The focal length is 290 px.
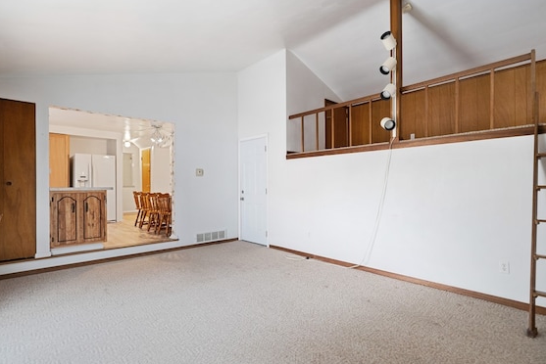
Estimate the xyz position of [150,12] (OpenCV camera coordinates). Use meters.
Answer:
(-1.25, -1.74, 3.01)

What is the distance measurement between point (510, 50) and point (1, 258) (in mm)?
8031

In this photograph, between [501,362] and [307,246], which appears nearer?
[501,362]

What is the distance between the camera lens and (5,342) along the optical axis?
2.25 metres

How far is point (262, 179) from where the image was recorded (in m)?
5.72

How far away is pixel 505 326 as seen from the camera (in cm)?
241

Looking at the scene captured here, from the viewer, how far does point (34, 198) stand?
410 cm

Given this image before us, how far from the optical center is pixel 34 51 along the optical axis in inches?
127

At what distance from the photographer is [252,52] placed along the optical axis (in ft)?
16.7

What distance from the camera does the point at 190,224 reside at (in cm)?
555

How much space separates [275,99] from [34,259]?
4435mm

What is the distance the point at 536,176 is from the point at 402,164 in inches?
55.7

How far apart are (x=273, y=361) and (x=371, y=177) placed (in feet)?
9.13

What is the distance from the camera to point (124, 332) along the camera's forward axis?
2.39 m

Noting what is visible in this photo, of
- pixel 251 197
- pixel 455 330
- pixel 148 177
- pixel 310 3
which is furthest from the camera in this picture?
pixel 148 177

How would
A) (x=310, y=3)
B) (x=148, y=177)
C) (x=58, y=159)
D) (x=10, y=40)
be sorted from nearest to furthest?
(x=10, y=40), (x=310, y=3), (x=58, y=159), (x=148, y=177)

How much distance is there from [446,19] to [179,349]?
5226 millimetres

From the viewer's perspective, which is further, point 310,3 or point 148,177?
point 148,177

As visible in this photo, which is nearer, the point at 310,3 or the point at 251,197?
the point at 310,3

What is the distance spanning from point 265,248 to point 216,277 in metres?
1.79

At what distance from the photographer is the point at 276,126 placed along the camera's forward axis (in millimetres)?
5344

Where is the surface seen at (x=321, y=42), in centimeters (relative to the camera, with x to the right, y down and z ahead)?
(83, -239, 497)

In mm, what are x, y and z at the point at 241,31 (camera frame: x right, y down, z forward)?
(-432, -2101, 4076)
